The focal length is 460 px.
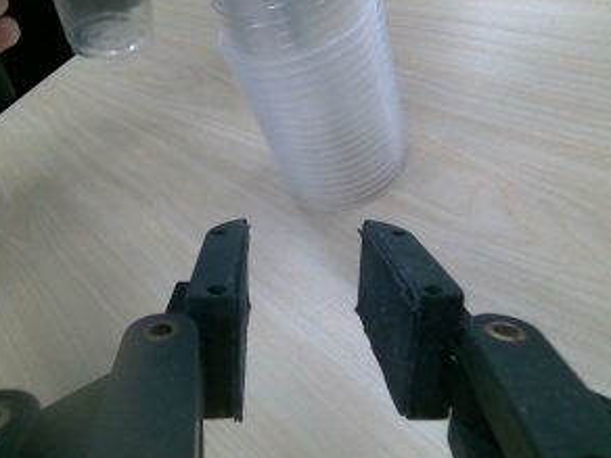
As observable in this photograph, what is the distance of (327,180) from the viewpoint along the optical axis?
22.9 centimetres

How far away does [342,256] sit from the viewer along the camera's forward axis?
8.88 inches

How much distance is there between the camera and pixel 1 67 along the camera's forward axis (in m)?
0.261

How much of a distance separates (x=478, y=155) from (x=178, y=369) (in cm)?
21.4

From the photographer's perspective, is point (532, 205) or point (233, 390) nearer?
point (233, 390)

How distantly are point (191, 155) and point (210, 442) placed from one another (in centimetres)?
19.4

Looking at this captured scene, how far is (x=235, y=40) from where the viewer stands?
0.184 m

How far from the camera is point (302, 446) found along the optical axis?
0.177 metres

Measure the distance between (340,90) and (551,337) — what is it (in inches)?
4.90

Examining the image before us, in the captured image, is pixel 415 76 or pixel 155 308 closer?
pixel 155 308

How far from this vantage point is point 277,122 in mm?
208

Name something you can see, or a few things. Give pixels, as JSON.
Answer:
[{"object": "held cup", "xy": [99, 15]}]

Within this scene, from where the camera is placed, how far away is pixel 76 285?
0.884ft

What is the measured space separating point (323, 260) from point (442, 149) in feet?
0.290

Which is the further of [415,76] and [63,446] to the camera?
[415,76]

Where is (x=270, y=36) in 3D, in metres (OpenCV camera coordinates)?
(-0.013, -0.073, 0.172)

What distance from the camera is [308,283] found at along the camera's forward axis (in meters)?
0.222

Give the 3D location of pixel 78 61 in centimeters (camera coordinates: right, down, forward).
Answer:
(-25.4, -18.8, 48.7)
